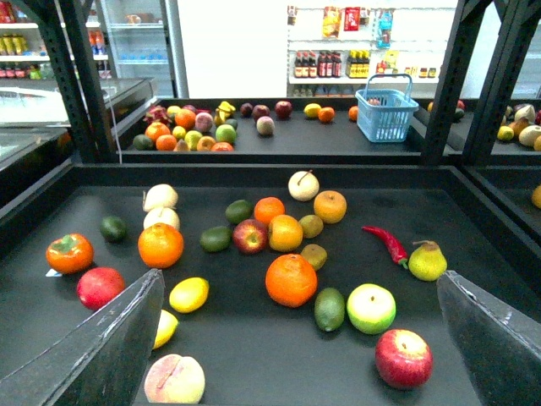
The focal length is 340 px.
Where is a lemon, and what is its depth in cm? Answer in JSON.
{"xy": [188, 294], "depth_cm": 62.0}
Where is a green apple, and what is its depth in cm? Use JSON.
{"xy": [371, 309], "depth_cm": 58.0}
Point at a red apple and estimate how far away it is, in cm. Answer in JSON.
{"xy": [404, 358], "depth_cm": 48.6}
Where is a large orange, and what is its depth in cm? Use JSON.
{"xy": [290, 280], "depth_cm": 61.6}
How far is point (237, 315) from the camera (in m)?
0.633
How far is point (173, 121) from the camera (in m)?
1.681
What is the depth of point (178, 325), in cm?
61.5
